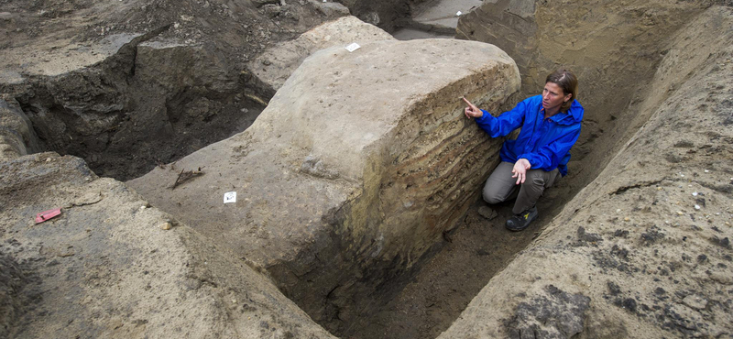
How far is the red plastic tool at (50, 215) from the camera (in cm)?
168.2
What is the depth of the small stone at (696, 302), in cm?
141.9
